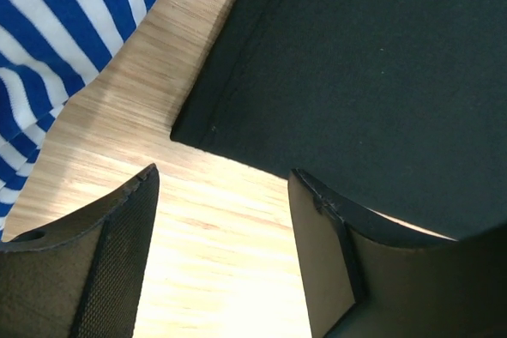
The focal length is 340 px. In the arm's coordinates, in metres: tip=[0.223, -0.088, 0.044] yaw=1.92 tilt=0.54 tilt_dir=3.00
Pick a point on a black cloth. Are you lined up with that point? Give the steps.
Black cloth: at (370, 56)
Spot straight below the gripper: (209, 144)
Offset right in the image ≈ 0.090 m
Offset up in the image ≈ 0.043 m
Image right, in the arm's axes = (cos(yaw), sin(yaw)) = (cos(1.92), sin(1.92)) = (-0.342, 0.940)
Image up, in the arm's axes = (-sin(yaw), cos(yaw)) = (-0.940, -0.342)
Move = offset right * image right + offset up * image up = 0.090 * (-0.342, 0.940) + 0.043 * (-0.940, -0.342) = (-0.071, 0.070) m
New position = tip + move = (0.223, -0.088) + (-0.071, 0.070) = (0.152, -0.018) m
Distance to move = sqrt((-0.071)^2 + 0.070^2) = 0.100 m
Lined up (within 0.02 m)? 0.100 >= 0.02, so no
